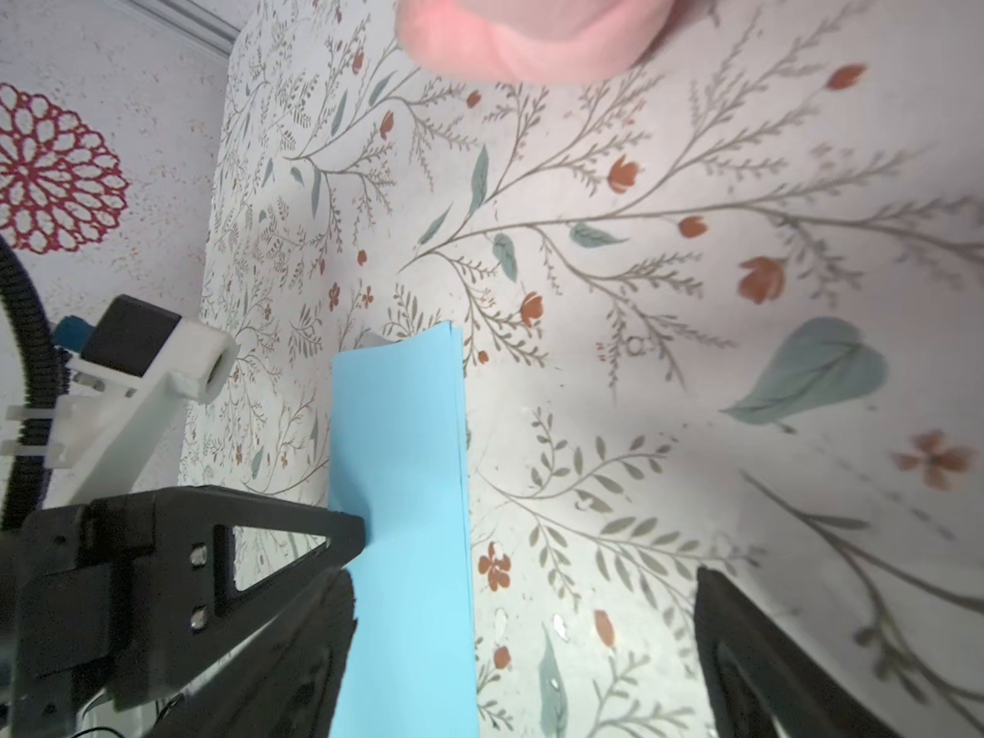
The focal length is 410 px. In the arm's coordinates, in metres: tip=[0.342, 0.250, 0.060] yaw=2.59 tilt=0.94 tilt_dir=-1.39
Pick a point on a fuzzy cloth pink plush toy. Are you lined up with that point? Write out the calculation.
Fuzzy cloth pink plush toy: at (557, 42)
Spot straight below the gripper: (618, 554)
Gap right in the picture ≈ 0.014 m, ignoring height (the point only appears left of the landing spot because of the viewpoint)
Gap up in the picture ≈ 0.128 m
Picture right, in the arm's axes = (cos(yaw), sin(yaw)) = (cos(2.59), sin(2.59)) = (-0.852, 0.524)
Picture up, in the arm's axes = (-sin(yaw), cos(yaw)) = (-0.524, -0.852)
Move = gap right × picture right + gap up × picture up = 0.014 × (-0.852, 0.524) + 0.128 × (-0.524, -0.852) = (-0.079, -0.102) m
New position = tip + move = (0.342, 0.250) + (-0.079, -0.102) = (0.263, 0.148) m
Length of the move = √((-0.079)² + (-0.102)²) = 0.129 m
Lined up (within 0.02 m)? 0.129 ≥ 0.02, so no
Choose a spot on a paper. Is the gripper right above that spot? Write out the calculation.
Paper: at (398, 411)
Spot straight below the gripper: (618, 554)
Gap right in the picture ≈ -0.120 m
Gap up in the picture ≈ 0.046 m
Picture right, in the arm's axes = (cos(yaw), sin(yaw)) = (cos(2.59), sin(2.59)) = (-0.852, 0.524)
Picture up, in the arm's axes = (-sin(yaw), cos(yaw)) = (-0.524, -0.852)
Move = gap right × picture right + gap up × picture up = -0.120 × (-0.852, 0.524) + 0.046 × (-0.524, -0.852) = (0.078, -0.102) m
New position = tip + move = (0.342, 0.250) + (0.078, -0.102) = (0.420, 0.148) m
Length of the move = √(0.078² + (-0.102)²) = 0.128 m
Lined up (within 0.02 m)? 0.128 ≥ 0.02, so no
